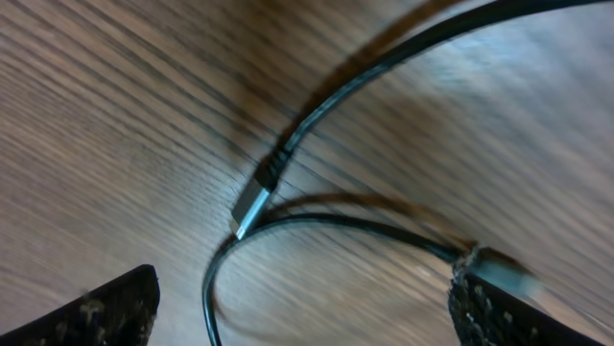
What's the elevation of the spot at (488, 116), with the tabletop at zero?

0 millimeters

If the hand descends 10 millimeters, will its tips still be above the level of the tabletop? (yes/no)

Yes

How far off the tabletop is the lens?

97 millimeters

